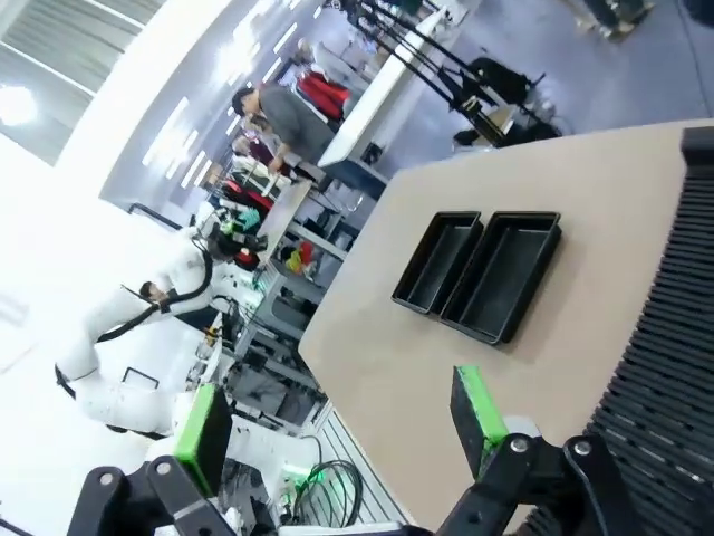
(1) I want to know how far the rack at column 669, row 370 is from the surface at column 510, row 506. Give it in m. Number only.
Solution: 0.30
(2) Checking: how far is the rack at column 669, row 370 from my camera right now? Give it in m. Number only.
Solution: 0.27
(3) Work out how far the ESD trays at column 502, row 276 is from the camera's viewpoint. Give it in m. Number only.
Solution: 0.55
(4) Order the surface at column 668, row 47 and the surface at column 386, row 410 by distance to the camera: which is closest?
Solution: surface at column 386, row 410
